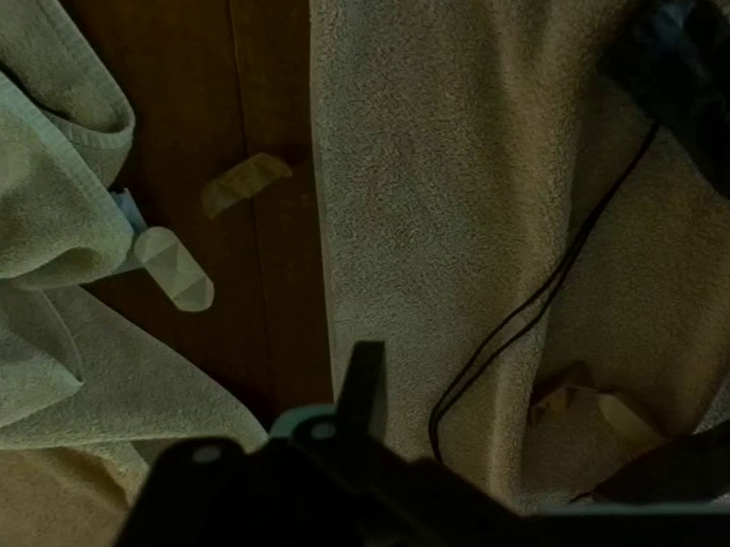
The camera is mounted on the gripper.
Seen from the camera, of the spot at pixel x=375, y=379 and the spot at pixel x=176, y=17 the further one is the spot at pixel x=176, y=17.
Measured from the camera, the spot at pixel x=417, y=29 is 41.4 cm away.
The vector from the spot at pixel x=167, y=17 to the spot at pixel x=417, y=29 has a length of 16.8 cm.
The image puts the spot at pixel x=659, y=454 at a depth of 47.1 cm.
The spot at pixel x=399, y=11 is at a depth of 41.1 cm.
